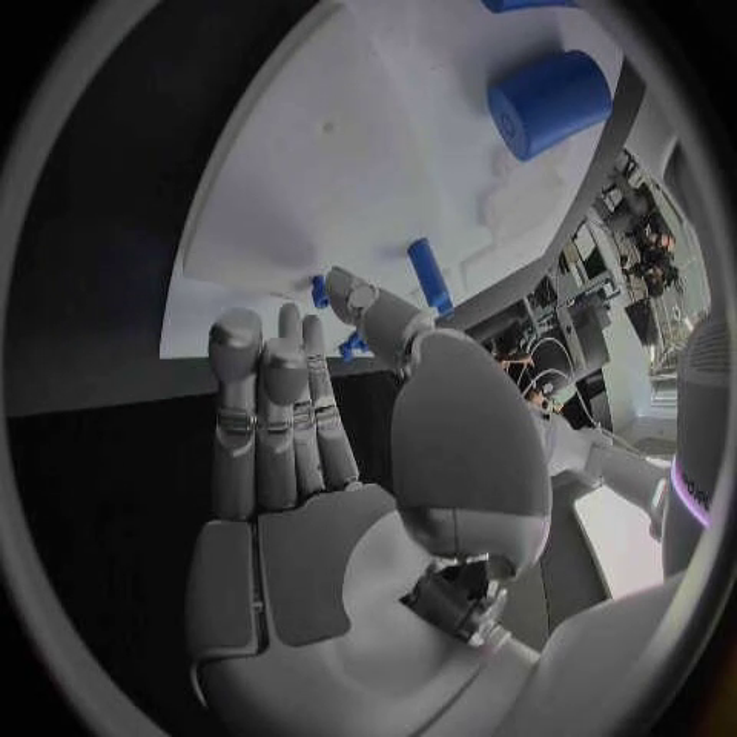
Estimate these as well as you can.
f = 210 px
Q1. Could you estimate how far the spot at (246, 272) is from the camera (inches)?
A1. The depth is 3.9 inches.

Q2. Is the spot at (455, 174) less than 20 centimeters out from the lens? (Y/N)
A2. Y

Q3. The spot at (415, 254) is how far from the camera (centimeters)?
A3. Around 13.2 centimeters.

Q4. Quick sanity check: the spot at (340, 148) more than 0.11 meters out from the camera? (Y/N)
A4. N

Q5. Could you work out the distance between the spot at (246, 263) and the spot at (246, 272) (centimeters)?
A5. About 0.6 centimeters apart.

